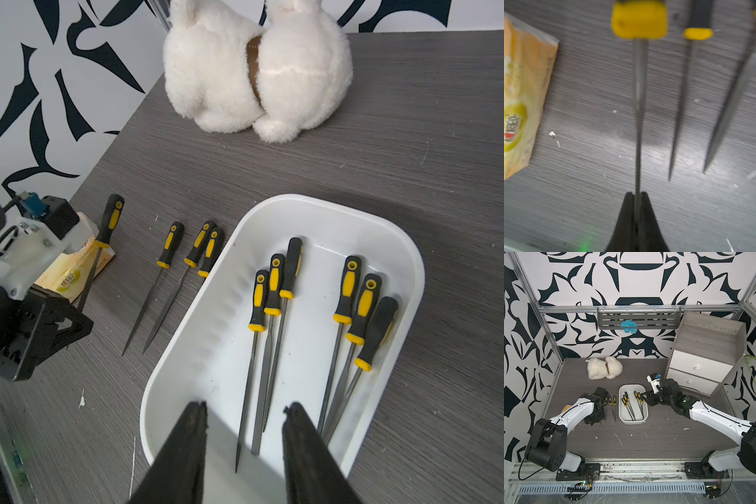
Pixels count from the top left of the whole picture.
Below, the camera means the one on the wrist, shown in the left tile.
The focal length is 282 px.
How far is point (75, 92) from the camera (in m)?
0.56
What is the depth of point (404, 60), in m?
0.37
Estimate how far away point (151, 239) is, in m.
0.43
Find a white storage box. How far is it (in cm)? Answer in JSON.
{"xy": [297, 203], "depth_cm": 26.7}
